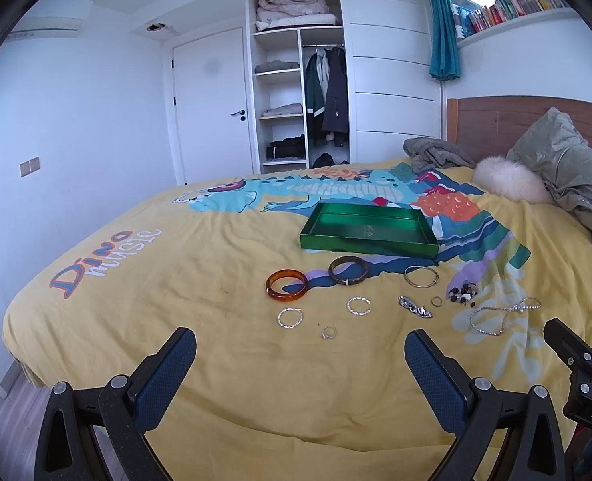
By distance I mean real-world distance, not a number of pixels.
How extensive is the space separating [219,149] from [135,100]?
1.084 meters

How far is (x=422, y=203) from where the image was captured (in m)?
0.740

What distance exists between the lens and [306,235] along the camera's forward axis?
20.68 inches

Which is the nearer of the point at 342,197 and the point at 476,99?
the point at 342,197

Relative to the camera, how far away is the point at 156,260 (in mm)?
536

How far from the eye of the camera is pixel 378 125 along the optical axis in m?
1.614

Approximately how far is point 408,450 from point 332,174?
118.4cm

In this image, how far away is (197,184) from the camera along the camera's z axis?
136.8cm

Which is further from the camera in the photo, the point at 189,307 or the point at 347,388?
the point at 189,307

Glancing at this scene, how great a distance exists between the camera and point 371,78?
1.456 m

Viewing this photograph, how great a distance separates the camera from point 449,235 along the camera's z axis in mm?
523

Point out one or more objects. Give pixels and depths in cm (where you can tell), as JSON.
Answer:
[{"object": "bedspread", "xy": [175, 297], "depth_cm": 40.3}, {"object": "necklace", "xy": [495, 319]}, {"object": "green tray", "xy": [369, 233]}]

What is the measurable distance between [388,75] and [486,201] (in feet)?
4.636

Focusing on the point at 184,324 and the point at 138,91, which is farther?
the point at 138,91

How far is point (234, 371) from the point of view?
10.95 inches

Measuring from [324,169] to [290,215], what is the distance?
0.780m

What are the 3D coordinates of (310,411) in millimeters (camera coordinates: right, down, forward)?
(16, 190, 227)

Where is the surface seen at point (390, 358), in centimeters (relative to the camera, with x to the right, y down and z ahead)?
(12.3, 15.1, 27.6)
